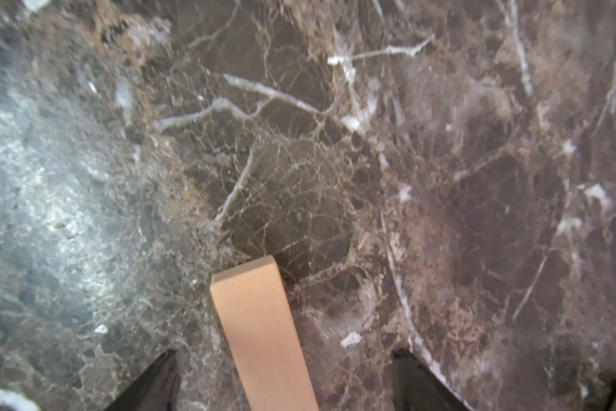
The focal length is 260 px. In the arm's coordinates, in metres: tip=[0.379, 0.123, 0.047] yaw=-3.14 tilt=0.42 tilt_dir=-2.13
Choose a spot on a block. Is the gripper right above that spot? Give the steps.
Block: at (247, 289)
Where the gripper would land: (276, 336)
Gap right in the image ≈ -0.012 m
Gap up in the image ≈ 0.020 m
Image right, in the arm's axes = (cos(yaw), sin(yaw)) = (cos(-3.14), sin(-3.14)) = (-1.000, -0.002)
Image up, in the arm's axes = (-sin(yaw), cos(yaw)) = (0.002, -1.000)
Move = gap right × image right + gap up × image up = -0.012 × (-1.000, -0.002) + 0.020 × (0.002, -1.000) = (0.012, -0.020) m
New position = tip + move = (0.379, 0.123) + (0.012, -0.020) = (0.391, 0.103) m
Length of the move = √(0.012² + (-0.020)²) = 0.023 m
Lined up (within 0.02 m)? 0.023 ≥ 0.02, so no
